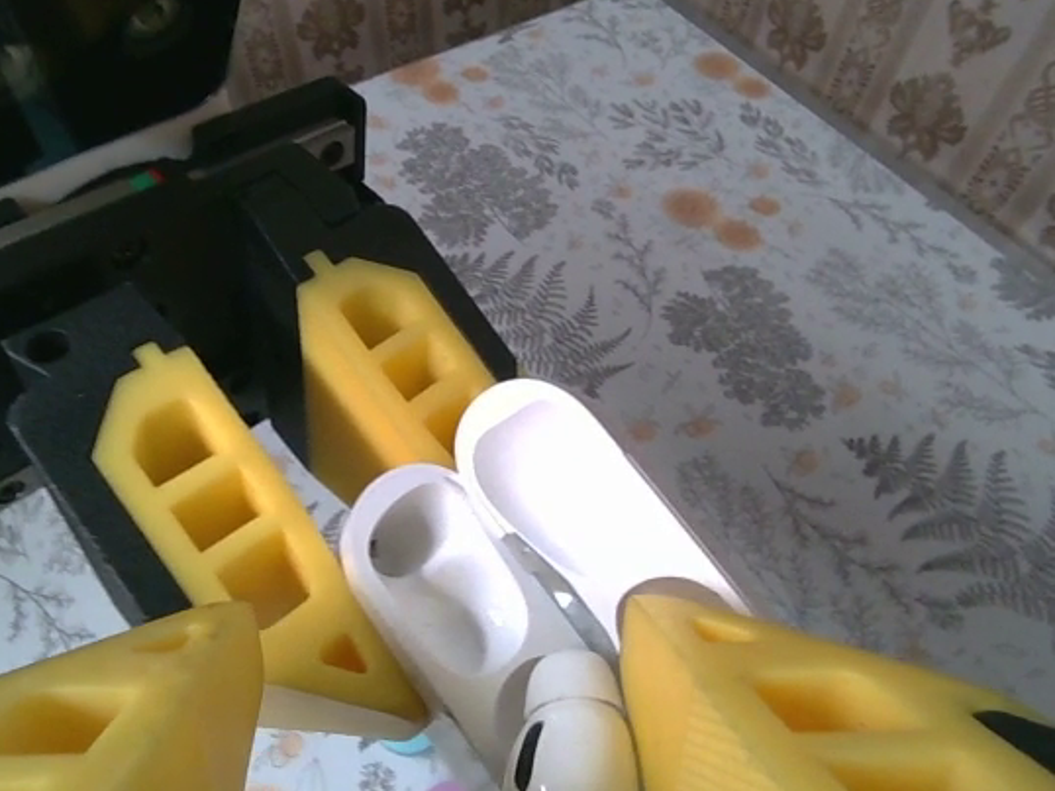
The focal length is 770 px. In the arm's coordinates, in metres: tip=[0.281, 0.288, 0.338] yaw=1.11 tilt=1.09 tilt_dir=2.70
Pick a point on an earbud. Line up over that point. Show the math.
Earbud: at (573, 756)
Where the gripper would land: (444, 648)
Gap right in the picture ≈ 0.014 m
Gap up in the picture ≈ -0.014 m
Picture right, in the arm's axes = (cos(yaw), sin(yaw)) = (cos(1.11), sin(1.11)) = (0.445, 0.896)
Picture up, in the arm's axes = (-sin(yaw), cos(yaw)) = (-0.896, 0.445)
Move = gap right * picture right + gap up * picture up = 0.014 * (0.445, 0.896) + (-0.014) * (-0.896, 0.445) = (0.019, 0.006) m
Target = tip + move = (0.281, 0.288) + (0.019, 0.006) = (0.300, 0.294) m
Distance to move = sqrt(0.019^2 + 0.006^2) = 0.01992 m
Lined up before moving (within 0.02 m)? 0.01992 < 0.02, so yes
